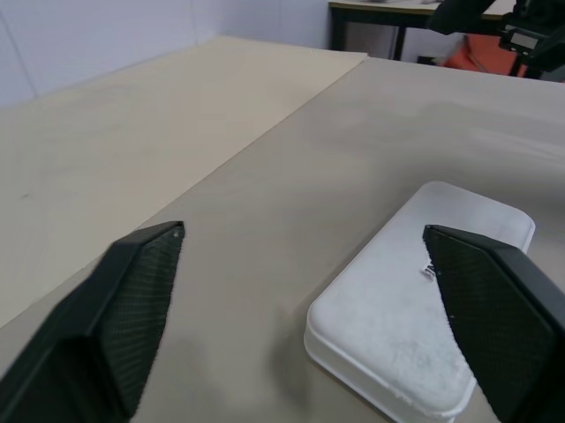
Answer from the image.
Of point x=276, y=348 and point x=125, y=373, the one with the larger depth is point x=276, y=348.
The segment joining point x=356, y=347 and point x=276, y=348 has a length of 0.054 m.
Of point x=203, y=185 and point x=356, y=347, the one nearer the lens is point x=356, y=347.
Point x=111, y=312 lies at roughly 0.060 m from the camera.
The distance from the camera to point x=274, y=371 is 0.198 m.
The distance between the lens and point x=317, y=397 is 0.186 m.
The distance from point x=317, y=397 to point x=274, y=371 is 0.028 m.
The straight-line distance between point x=203, y=185 and point x=111, y=312 is 0.307 m.
